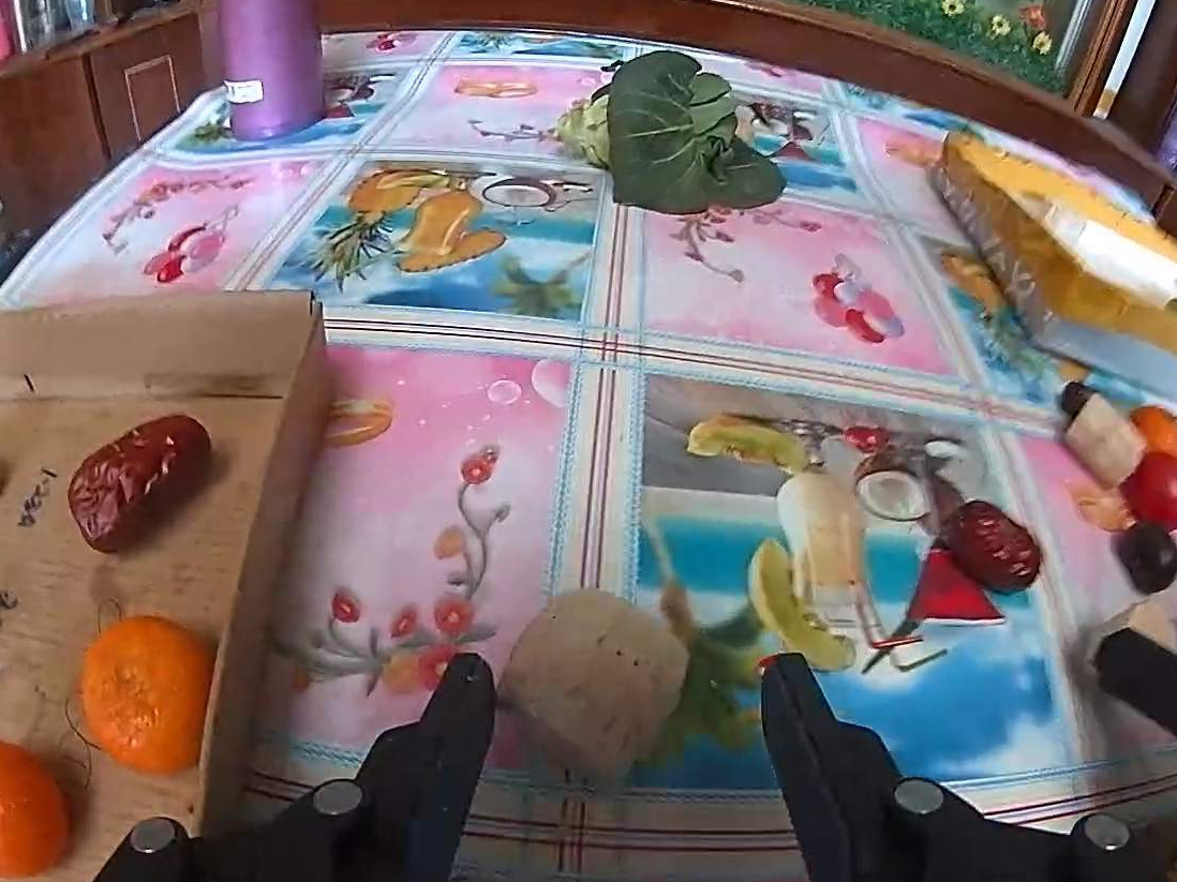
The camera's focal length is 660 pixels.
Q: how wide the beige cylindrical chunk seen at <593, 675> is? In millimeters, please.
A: Approx. 33 millimeters.
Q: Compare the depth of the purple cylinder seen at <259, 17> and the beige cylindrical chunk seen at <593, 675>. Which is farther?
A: The purple cylinder.
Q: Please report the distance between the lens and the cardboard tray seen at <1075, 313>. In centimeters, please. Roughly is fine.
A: Approx. 24 centimeters.
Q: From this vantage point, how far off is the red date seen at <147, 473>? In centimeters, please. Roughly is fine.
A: Approx. 13 centimeters.
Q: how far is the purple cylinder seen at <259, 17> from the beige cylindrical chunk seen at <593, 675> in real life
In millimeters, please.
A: Approx. 375 millimeters.
